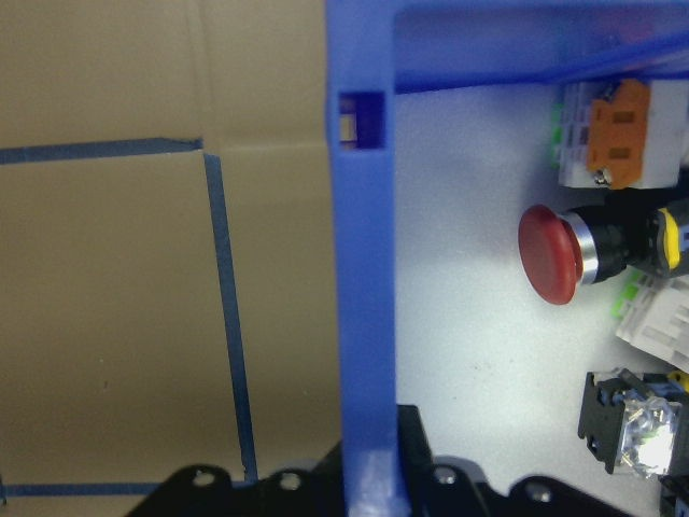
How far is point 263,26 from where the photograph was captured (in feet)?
0.995

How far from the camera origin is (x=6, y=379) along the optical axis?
1.181 ft

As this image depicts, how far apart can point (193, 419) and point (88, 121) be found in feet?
0.696

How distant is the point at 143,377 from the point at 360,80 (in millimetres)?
312

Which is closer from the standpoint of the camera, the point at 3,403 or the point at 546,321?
the point at 546,321

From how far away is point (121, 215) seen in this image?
0.329 m

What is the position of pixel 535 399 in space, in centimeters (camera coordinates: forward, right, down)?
(29.8, 11.2, 8.5)

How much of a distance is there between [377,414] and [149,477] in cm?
32.3

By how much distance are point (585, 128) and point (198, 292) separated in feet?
0.807

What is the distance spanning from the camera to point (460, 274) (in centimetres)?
28.0

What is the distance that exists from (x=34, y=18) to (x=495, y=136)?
0.292 metres

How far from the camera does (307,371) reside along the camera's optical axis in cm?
34.1

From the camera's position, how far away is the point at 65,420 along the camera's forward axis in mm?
362

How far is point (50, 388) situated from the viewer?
358 millimetres

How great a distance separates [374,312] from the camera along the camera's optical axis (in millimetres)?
105

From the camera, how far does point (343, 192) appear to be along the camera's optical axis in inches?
3.90

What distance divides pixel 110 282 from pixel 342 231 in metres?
0.288

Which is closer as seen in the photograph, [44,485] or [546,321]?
[546,321]

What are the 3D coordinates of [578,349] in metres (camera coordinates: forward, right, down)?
(0.288, 0.133, 0.053)

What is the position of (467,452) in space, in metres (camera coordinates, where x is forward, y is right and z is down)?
(0.308, 0.074, 0.121)
